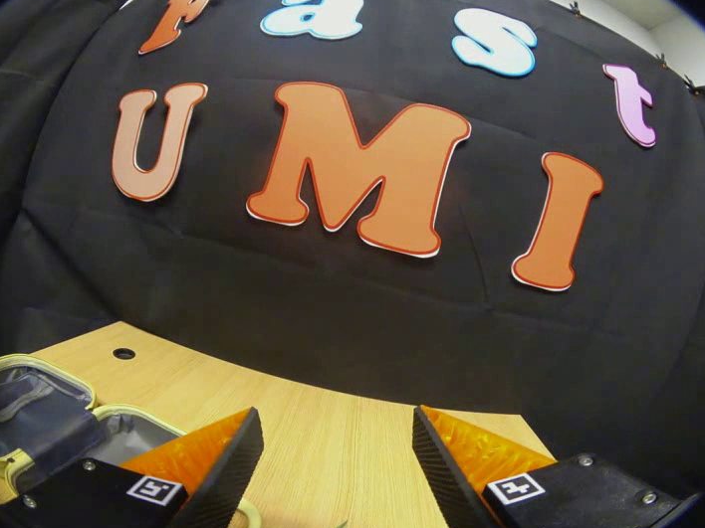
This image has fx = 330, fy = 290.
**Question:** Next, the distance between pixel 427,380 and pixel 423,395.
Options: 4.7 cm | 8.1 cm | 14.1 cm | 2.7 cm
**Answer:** 4.7 cm

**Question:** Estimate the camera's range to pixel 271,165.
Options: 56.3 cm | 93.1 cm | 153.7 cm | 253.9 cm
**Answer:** 56.3 cm

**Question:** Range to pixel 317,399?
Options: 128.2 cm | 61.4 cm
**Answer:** 61.4 cm

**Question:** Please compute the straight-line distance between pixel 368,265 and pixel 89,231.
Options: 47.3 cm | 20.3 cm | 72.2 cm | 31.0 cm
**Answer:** 72.2 cm

